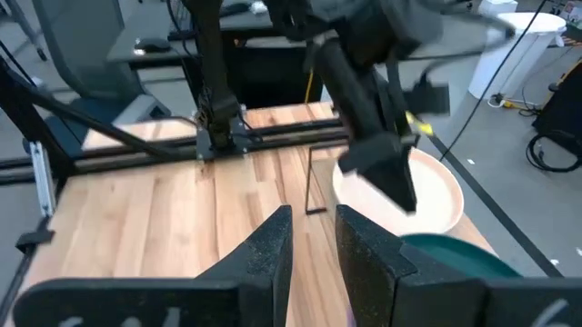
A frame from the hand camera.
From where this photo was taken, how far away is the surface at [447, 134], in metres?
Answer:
2.230 metres.
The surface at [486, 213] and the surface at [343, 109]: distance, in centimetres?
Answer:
177.3 centimetres.
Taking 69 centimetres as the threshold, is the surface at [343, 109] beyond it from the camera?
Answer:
No.
